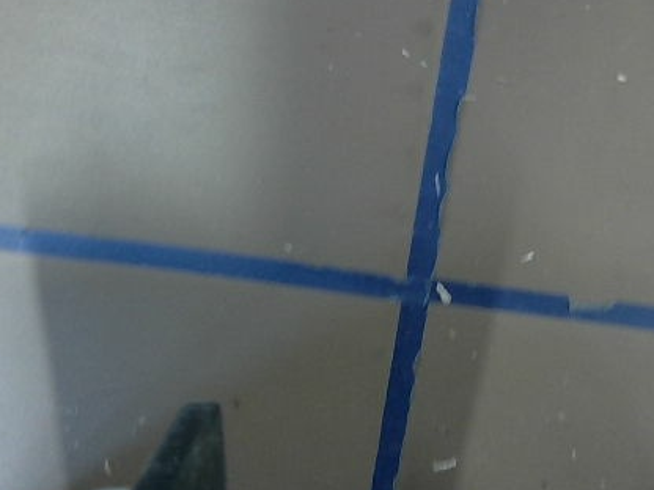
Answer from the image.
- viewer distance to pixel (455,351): 27.0 cm
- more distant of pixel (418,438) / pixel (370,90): Pixel (418,438)
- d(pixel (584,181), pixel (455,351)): 7.8 cm
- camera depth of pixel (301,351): 27.7 cm
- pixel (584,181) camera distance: 23.9 cm
